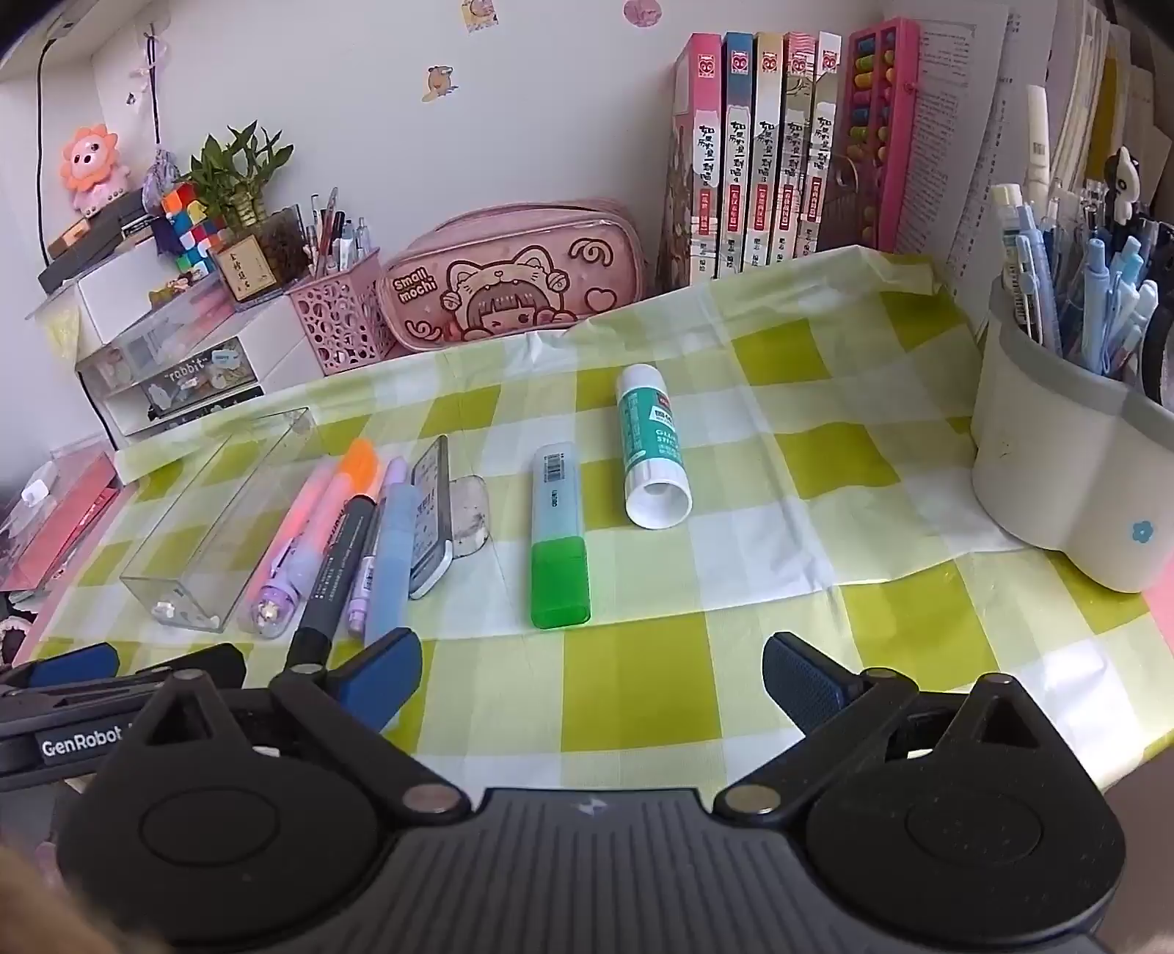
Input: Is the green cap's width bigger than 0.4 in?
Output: yep
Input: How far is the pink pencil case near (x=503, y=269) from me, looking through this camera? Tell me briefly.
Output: In this image, the depth of the pink pencil case near (x=503, y=269) is roughly 15.9 in.
